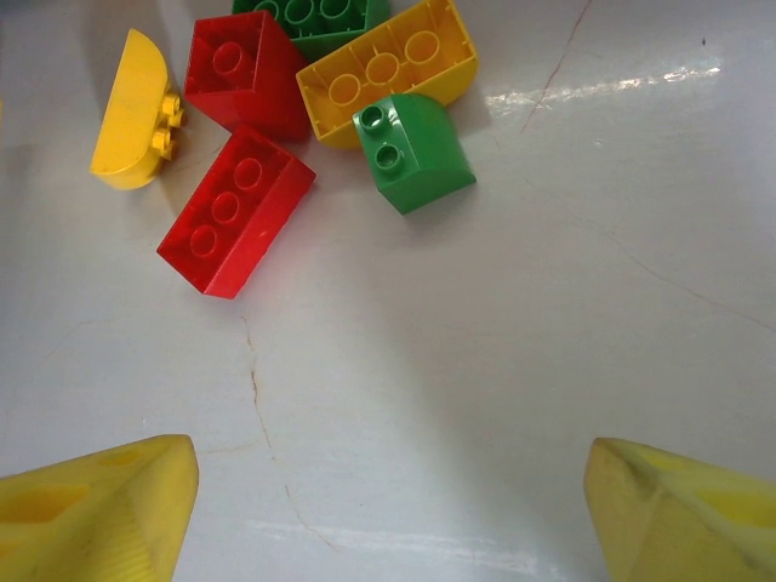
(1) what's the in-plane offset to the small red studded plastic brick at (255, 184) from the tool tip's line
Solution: 5.3 centimetres to the left and 2.6 centimetres up to line up with the small red studded plastic brick at (255, 184).
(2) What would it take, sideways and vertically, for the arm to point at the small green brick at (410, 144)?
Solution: Roughly 0.6 centimetres to the right and 4.5 centimetres up.
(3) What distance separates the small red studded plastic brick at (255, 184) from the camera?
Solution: About 18.3 centimetres.
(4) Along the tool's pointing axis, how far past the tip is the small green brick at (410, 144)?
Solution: About 9.4 centimetres along the axis.
